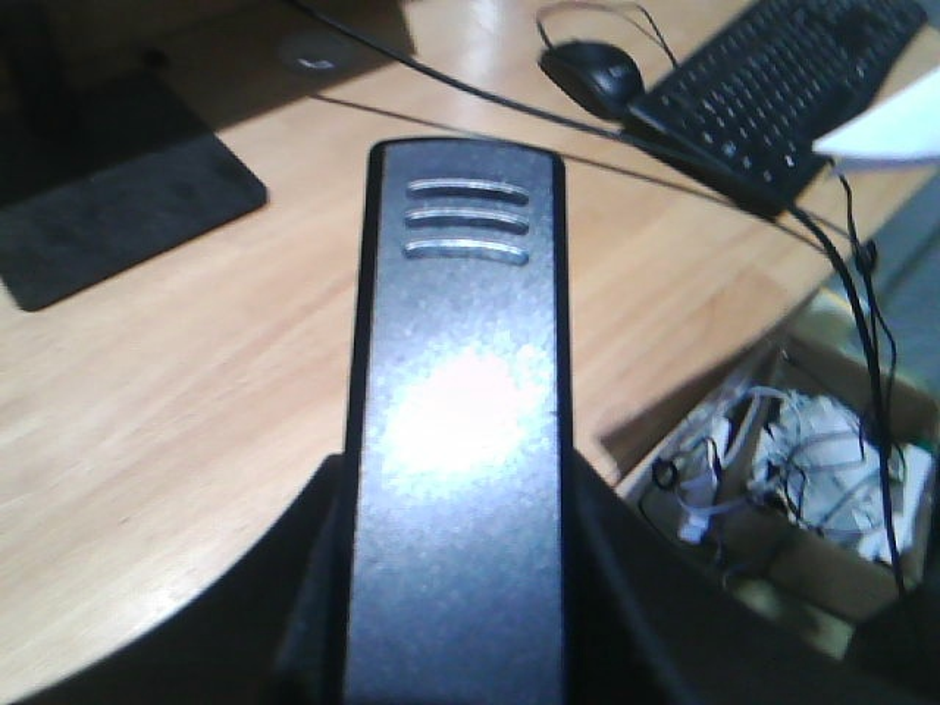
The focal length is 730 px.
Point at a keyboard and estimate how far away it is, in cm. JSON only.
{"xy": [795, 66], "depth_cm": 64.7}
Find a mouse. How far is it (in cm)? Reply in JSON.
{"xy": [595, 72], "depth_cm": 60.5}
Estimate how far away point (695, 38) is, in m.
0.712
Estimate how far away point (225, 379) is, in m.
0.413
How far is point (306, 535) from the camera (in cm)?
8.5
